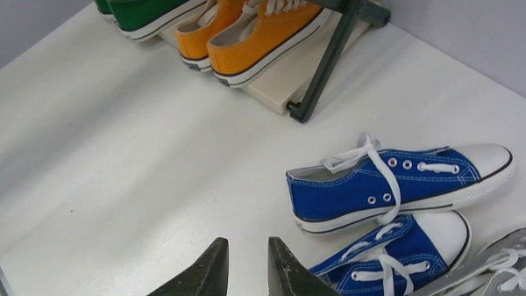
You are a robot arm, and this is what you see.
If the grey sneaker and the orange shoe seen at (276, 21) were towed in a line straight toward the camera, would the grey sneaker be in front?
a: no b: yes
b
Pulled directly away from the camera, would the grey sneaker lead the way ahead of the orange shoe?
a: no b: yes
a
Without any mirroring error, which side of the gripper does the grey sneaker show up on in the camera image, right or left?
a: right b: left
a
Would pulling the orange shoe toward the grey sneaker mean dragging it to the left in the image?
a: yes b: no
b
